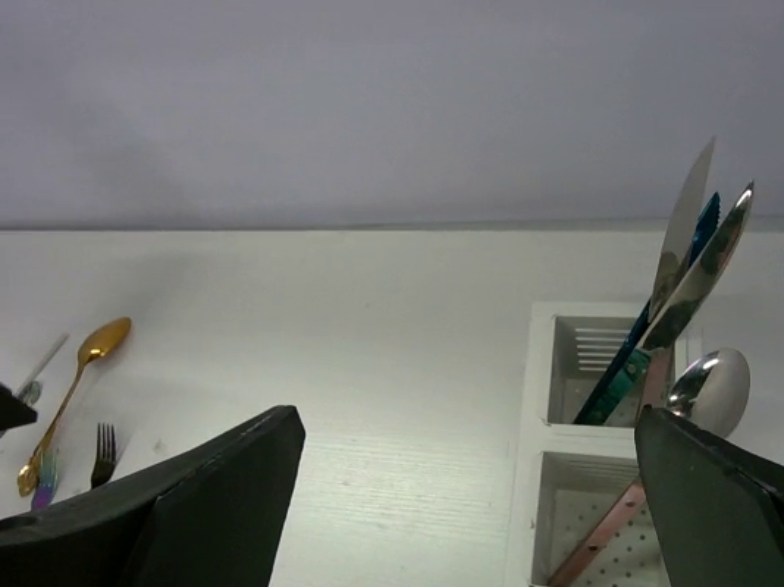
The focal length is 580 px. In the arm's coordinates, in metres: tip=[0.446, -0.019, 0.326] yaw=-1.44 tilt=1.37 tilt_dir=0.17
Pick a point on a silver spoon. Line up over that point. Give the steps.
Silver spoon: at (708, 389)
Going straight down, the gripper lands at: (542, 548)
Gap right in the image ≈ 0.094 m
Gap up in the image ≈ 0.066 m
Image right, in the arm's axes = (cos(yaw), sin(yaw)) = (cos(-1.44), sin(-1.44)) = (0.130, -0.991)
Image up, in the arm's axes = (-sin(yaw), cos(yaw)) = (0.991, 0.130)
Move = gap right * image right + gap up * image up = 0.094 * (0.130, -0.991) + 0.066 * (0.991, 0.130) = (0.078, -0.085) m
New position = tip + move = (0.446, -0.019) + (0.078, -0.085) = (0.524, -0.104) m
Distance to move = sqrt(0.078^2 + (-0.085)^2) = 0.115 m
Lined up already (within 0.02 m)? 0.115 >= 0.02, so no
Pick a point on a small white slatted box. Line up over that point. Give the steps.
Small white slatted box: at (543, 474)
Going straight down, the gripper lands at: (542, 548)
Gap right in the image ≈ 0.003 m
Gap up in the image ≈ 0.041 m
Image right, in the arm's axes = (cos(yaw), sin(yaw)) = (cos(-1.44), sin(-1.44)) = (0.130, -0.991)
Image up, in the arm's axes = (-sin(yaw), cos(yaw)) = (0.991, 0.130)
Move = gap right * image right + gap up * image up = 0.003 * (0.130, -0.991) + 0.041 * (0.991, 0.130) = (0.041, 0.002) m
New position = tip + move = (0.446, -0.019) + (0.041, 0.002) = (0.487, -0.017) m
Distance to move = sqrt(0.041^2 + 0.002^2) = 0.041 m
Lined up already (within 0.02 m)? 0.041 >= 0.02, so no
